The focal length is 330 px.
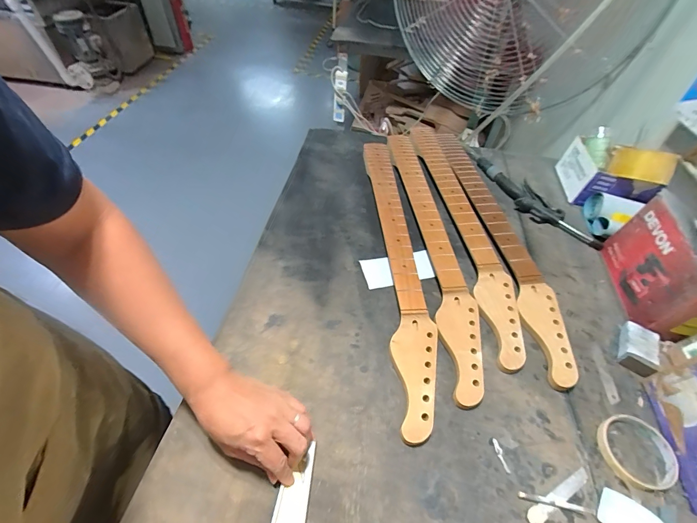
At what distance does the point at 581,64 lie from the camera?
927mm

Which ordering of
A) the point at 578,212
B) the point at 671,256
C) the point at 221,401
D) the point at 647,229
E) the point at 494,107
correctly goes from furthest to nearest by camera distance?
1. the point at 494,107
2. the point at 578,212
3. the point at 647,229
4. the point at 671,256
5. the point at 221,401

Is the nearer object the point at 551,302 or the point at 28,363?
the point at 28,363

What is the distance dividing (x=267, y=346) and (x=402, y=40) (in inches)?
48.78

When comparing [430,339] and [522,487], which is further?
[430,339]

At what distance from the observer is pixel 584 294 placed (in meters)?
0.594

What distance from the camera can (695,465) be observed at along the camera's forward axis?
0.401m

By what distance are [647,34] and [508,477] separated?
43.25 inches

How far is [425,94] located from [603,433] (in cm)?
182.7

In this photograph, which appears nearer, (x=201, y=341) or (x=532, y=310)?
(x=201, y=341)

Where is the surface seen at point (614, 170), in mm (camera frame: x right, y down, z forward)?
(569, -196, 713)

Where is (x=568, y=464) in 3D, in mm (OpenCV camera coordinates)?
(280, 259, 423)

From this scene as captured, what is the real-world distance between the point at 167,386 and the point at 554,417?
792 millimetres

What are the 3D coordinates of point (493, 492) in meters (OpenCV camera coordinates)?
(0.173, 0.277, 0.399)

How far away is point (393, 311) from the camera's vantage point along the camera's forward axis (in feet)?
1.825

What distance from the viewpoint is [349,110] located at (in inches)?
63.08

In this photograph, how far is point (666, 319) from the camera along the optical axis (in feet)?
1.652

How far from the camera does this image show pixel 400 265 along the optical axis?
582mm

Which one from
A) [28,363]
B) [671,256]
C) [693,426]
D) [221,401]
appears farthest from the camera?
[671,256]

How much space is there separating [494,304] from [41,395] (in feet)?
1.875

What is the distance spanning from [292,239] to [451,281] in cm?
30.2

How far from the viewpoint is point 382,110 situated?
7.141ft

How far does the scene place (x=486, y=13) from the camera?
0.979 m
